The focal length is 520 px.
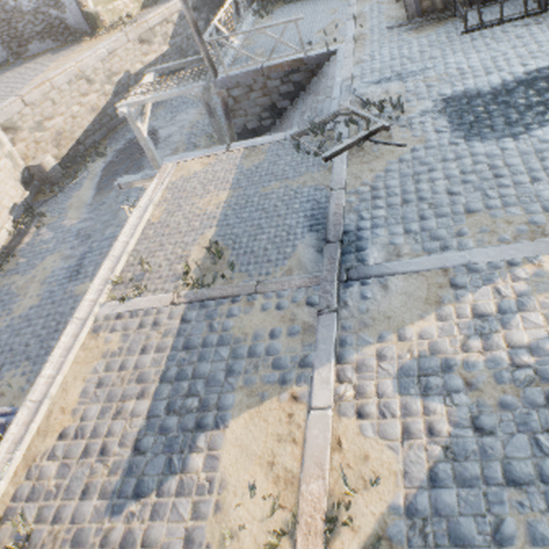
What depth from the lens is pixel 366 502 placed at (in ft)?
17.8

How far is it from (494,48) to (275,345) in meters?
8.93

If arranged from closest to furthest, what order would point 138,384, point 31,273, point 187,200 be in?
point 138,384 → point 187,200 → point 31,273

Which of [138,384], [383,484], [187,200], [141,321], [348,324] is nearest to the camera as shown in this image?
[383,484]

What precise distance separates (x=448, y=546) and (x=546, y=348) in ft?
7.69

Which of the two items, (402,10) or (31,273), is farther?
(31,273)

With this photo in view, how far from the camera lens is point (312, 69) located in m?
14.9

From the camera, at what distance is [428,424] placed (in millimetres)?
5721

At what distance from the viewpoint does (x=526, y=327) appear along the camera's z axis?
6083 mm

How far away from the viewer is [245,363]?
716 centimetres

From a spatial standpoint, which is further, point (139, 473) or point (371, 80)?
point (371, 80)

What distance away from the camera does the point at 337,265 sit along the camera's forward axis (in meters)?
7.80

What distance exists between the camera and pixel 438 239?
7.56 m

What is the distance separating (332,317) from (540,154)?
14.7 ft

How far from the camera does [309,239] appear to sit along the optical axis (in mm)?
8594

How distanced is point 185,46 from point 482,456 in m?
26.3

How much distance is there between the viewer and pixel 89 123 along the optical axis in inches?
919

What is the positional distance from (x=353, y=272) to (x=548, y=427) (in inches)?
128

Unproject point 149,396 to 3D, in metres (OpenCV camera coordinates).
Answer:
(-1.63, 1.55, 7.34)

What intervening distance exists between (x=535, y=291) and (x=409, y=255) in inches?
70.0

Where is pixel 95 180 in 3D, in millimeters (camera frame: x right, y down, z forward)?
(-7028, -3834, 20819)

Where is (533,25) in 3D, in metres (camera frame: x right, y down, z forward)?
(6.19, -5.94, 11.44)
